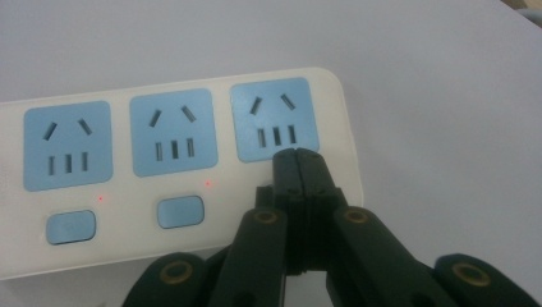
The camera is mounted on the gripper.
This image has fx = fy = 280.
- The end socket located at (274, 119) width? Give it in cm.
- 3.3 centimetres
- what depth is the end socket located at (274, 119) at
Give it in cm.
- 11.6 centimetres
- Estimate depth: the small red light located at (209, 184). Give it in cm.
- 11.0 centimetres
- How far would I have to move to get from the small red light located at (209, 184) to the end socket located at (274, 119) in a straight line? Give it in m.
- 0.038 metres
